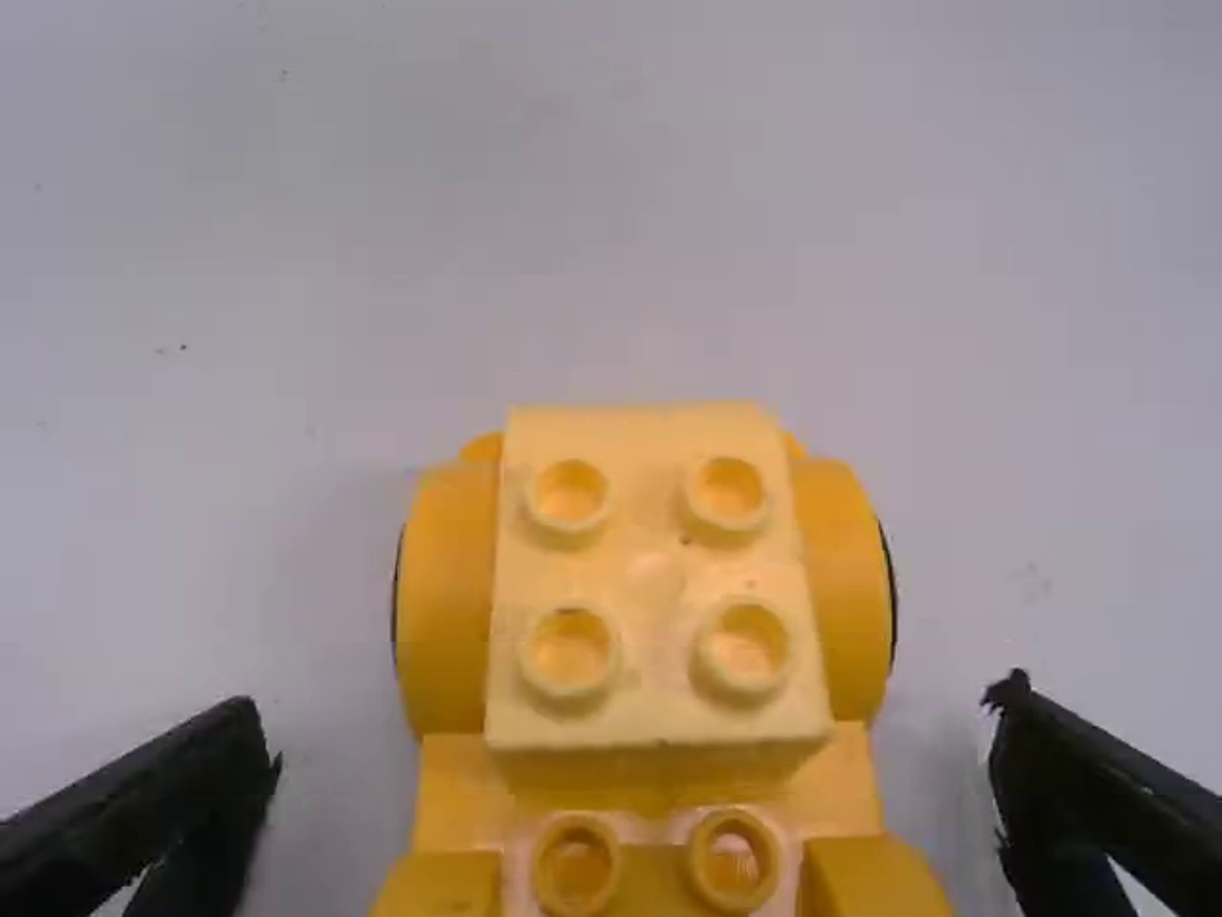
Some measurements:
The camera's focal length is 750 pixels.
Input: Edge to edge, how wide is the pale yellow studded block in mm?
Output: 32 mm
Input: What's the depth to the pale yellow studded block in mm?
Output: 72 mm
